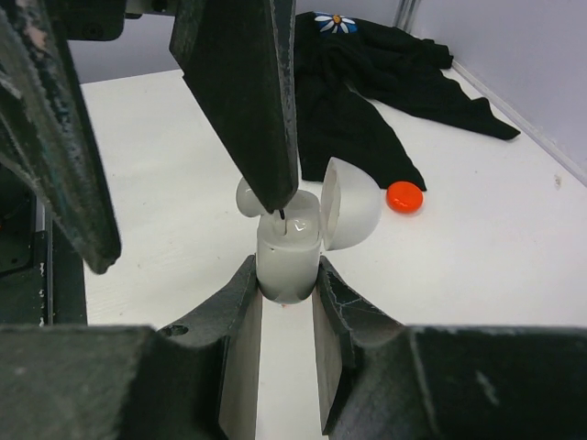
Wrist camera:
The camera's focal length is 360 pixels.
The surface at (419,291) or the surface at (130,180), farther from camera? the surface at (130,180)
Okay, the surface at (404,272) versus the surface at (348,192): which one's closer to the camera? the surface at (348,192)
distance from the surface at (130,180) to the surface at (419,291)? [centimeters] 40.0 cm
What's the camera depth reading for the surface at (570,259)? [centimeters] 45.4 cm
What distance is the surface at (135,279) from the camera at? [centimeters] 40.1 cm
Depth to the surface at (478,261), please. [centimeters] 44.4 cm
